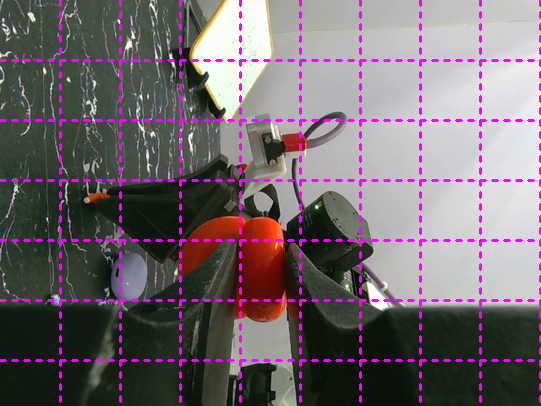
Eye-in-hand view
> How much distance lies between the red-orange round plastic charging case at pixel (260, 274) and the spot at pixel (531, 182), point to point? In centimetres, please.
92.3 centimetres.
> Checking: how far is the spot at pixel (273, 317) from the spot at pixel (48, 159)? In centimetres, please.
21.5 centimetres.
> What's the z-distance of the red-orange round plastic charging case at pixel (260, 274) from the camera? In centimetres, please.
13.2 centimetres.
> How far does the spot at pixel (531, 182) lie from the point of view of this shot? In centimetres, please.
78.8 centimetres.
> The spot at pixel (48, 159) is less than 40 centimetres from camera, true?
Yes.
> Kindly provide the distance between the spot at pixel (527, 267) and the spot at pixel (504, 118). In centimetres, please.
36.5 centimetres.
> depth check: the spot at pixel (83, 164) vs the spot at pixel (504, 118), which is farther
The spot at pixel (504, 118).
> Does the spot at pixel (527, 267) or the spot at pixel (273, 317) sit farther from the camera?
The spot at pixel (527, 267).
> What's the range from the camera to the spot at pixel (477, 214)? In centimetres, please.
80.2 centimetres.
